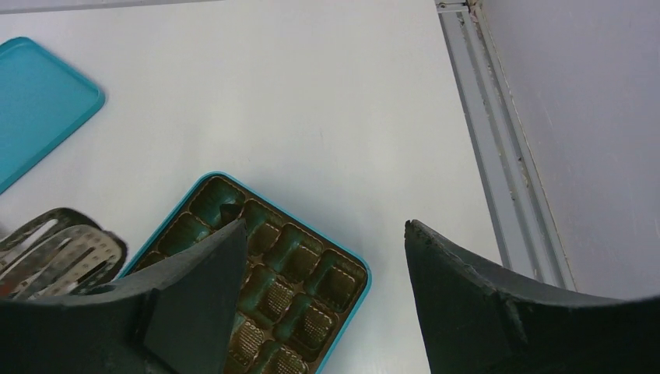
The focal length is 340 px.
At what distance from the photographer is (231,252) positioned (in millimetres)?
123

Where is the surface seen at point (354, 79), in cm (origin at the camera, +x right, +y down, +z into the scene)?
(3.3, -13.8, 42.6)

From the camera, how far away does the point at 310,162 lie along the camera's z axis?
0.38 meters

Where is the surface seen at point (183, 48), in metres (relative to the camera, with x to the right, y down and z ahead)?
(-0.198, -0.190, 0.456)

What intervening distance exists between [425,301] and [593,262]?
319 millimetres

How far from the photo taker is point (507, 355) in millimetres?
64

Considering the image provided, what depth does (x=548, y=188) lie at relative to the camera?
385mm

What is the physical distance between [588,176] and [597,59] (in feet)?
0.36

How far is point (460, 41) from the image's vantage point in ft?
1.53

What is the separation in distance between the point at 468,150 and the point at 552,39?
0.15 m

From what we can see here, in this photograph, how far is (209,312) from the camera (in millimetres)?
101

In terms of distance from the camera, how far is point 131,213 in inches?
14.30

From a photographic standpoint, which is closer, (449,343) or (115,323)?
(115,323)

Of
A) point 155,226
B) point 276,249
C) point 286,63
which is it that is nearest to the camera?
point 276,249

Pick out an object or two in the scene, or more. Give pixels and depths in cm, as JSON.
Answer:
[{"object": "table", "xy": [311, 93], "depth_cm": 41.9}]

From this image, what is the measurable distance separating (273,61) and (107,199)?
0.26 m

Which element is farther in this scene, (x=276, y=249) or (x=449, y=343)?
(x=276, y=249)

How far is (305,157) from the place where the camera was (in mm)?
384
